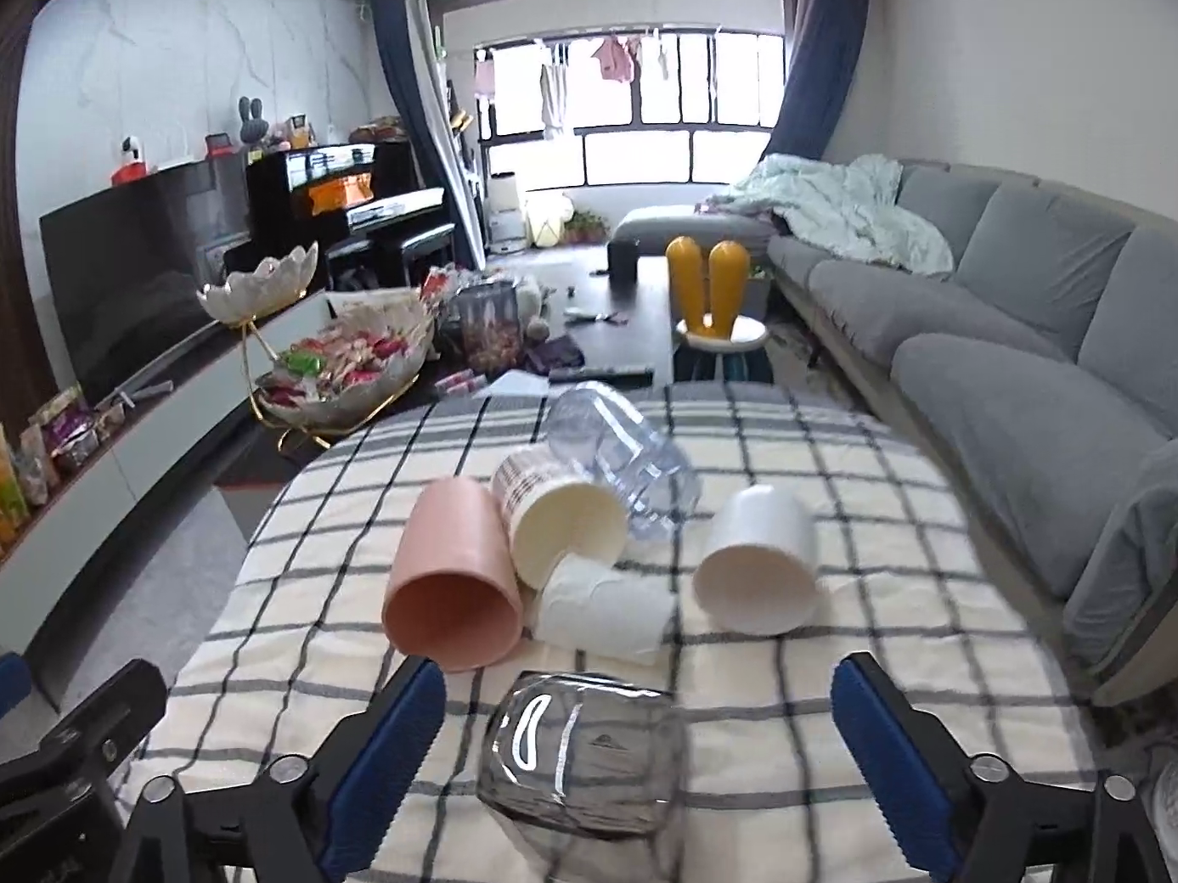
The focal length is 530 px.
The white cup at pixel (x=755, y=582) is fixed in place; which horizontal direction should the pink cup at pixel (x=453, y=605) be shifted to reach it? Right
Is the white cup at pixel (x=755, y=582) skinnier than 25 millimetres? Yes or no? No
